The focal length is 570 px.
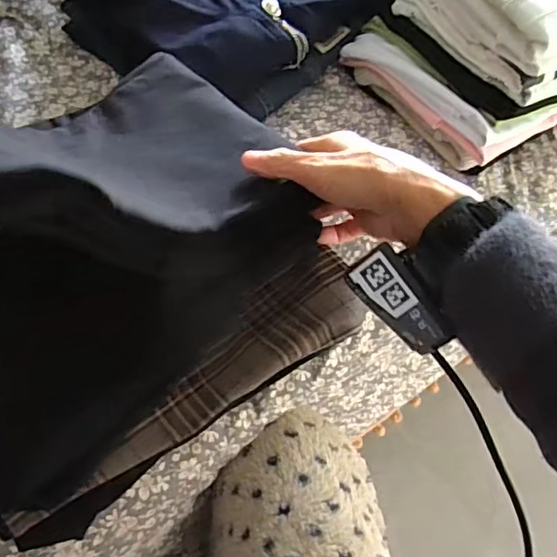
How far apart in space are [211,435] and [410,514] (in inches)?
21.36

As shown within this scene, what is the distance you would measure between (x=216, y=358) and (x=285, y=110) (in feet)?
1.030

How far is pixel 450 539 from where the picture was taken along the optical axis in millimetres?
846

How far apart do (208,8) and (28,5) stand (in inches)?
8.98

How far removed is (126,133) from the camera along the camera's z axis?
43.7 cm

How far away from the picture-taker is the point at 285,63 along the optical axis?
23.16 inches

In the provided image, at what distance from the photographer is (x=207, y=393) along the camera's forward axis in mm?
389

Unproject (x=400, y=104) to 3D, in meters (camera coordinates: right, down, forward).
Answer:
(0.129, -0.186, 0.611)

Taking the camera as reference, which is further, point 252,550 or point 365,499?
point 365,499

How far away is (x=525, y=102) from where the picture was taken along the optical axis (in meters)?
0.532

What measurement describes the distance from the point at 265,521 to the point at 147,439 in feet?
0.459

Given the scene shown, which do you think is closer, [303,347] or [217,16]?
[303,347]

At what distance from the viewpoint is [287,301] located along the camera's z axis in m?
0.430

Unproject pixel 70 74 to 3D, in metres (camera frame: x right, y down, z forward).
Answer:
(-0.223, -0.219, 0.606)

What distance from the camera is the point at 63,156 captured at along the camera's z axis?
0.387m

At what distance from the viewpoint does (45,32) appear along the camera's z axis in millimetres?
631

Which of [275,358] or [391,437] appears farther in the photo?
[391,437]

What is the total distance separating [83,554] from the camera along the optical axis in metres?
0.399

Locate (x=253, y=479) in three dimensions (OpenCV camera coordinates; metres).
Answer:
(-0.021, 0.163, 0.466)

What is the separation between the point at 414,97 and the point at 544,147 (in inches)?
7.11

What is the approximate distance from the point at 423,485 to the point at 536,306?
25.61 inches

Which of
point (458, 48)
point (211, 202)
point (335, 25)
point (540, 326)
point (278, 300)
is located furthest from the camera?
point (335, 25)

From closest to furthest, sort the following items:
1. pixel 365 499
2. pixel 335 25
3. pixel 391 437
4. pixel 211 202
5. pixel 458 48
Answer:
pixel 211 202, pixel 365 499, pixel 458 48, pixel 335 25, pixel 391 437
